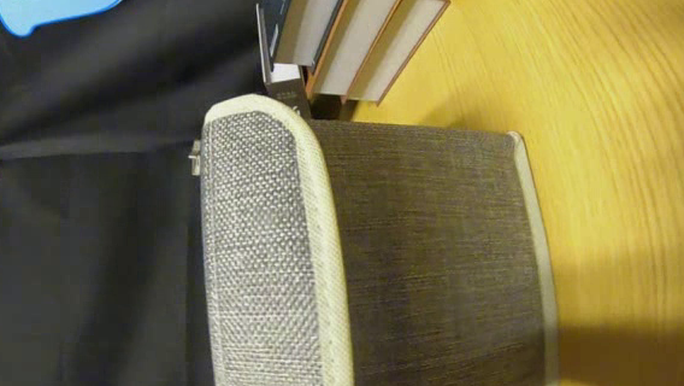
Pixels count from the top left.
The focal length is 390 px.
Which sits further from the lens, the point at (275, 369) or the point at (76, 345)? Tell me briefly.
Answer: The point at (76, 345) lies farther out.
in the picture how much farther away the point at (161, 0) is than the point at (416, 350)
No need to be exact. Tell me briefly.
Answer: The point at (161, 0) sits 47 cm further back.
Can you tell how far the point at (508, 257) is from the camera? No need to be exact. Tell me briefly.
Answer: 19 cm, roughly.
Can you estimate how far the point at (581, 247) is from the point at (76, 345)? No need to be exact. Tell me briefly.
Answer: 113 cm
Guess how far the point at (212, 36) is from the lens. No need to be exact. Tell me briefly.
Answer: Estimated at 74 cm.
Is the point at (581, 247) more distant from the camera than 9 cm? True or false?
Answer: true
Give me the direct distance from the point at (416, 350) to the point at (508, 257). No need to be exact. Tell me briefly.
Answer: I'd say 8 cm.
